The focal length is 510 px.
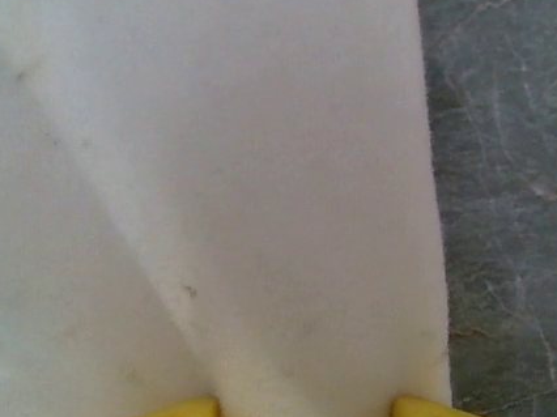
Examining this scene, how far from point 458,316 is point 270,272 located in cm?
3.4

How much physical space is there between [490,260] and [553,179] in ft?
0.054

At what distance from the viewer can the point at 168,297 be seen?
9.1 centimetres

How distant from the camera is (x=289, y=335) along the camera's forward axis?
0.087 m

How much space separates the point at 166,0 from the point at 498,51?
2.07 inches

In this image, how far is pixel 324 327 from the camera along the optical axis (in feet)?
0.283

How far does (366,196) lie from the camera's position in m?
0.084

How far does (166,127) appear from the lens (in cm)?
8.6

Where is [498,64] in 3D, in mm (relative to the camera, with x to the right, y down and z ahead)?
(35, -23, 79)

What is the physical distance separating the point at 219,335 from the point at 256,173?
0.029 metres

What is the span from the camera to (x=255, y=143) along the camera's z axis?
8.5cm

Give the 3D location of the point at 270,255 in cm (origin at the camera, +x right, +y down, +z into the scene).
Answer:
(-0.1, 0.8, 8.7)

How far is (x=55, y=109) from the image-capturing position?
0.289ft

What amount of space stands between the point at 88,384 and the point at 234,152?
0.052 meters

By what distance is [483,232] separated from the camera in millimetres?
83

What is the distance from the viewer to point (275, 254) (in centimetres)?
8.6

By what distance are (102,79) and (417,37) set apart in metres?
0.051

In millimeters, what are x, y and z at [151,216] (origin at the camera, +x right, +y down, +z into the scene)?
(-22, 1, 89)
